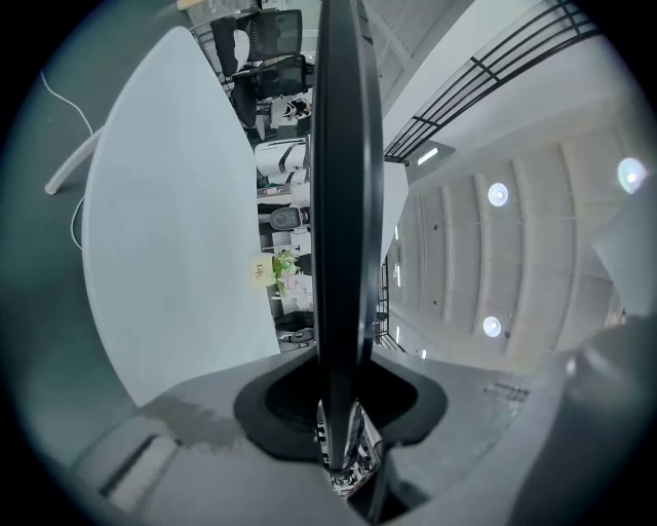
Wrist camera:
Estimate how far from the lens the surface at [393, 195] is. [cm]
approximately 342.1 cm
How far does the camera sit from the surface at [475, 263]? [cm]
approximately 385.4 cm
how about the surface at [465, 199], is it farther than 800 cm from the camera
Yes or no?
no
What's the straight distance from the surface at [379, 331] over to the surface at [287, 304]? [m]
approximately 3.749 m
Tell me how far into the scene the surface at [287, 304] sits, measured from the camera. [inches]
approximately 130.5 in
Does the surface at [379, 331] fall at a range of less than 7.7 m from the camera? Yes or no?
yes
